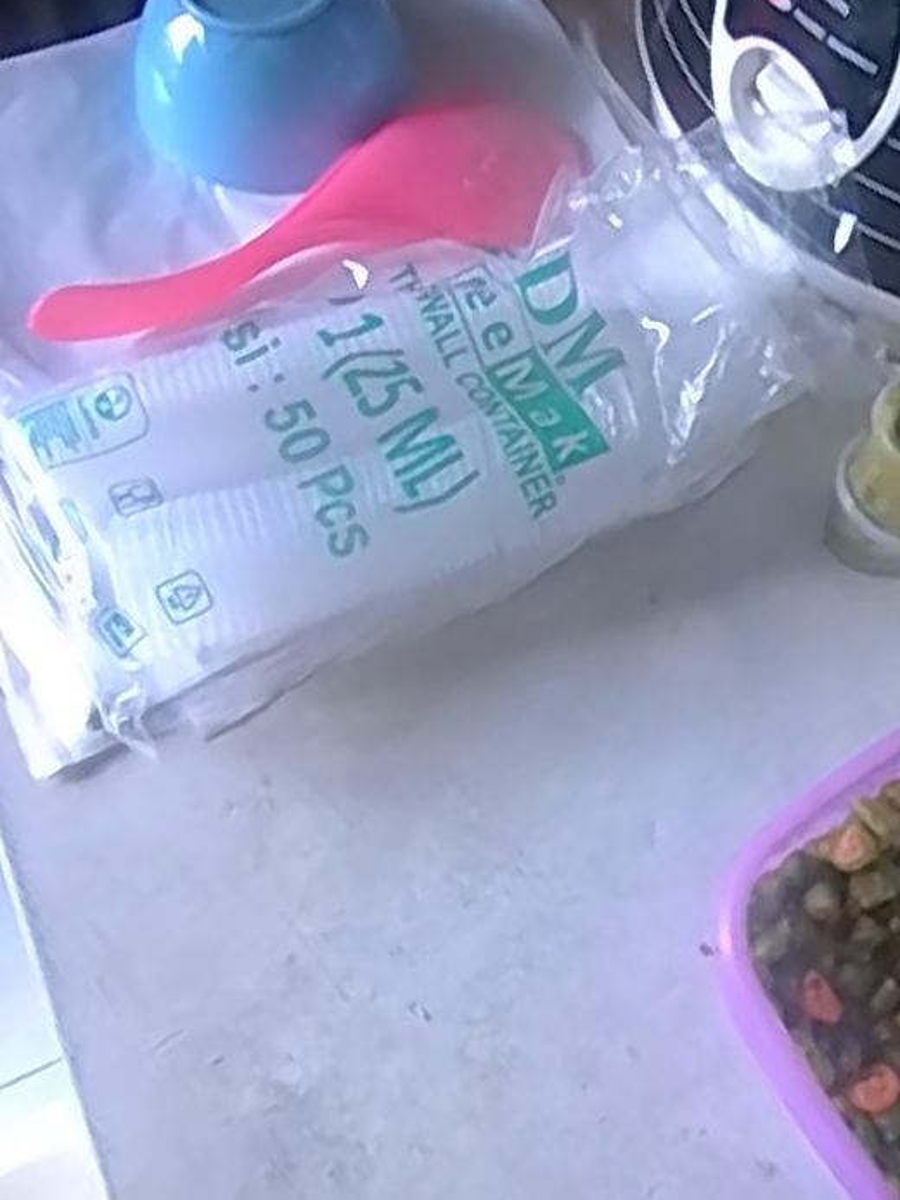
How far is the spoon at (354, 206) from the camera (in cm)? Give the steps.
Edges: (41, 298), (579, 166)
Physical size across the line of sight ≈ 18.4 cm
Size in pixels = √((579 − 41)² + (298 − 166)²) = 554 px
Focal length ≈ 1250 px
Depth = focal length × physical size ÷ size in pixels = 1250 × 18.4 ÷ 554 = 41.5 cm
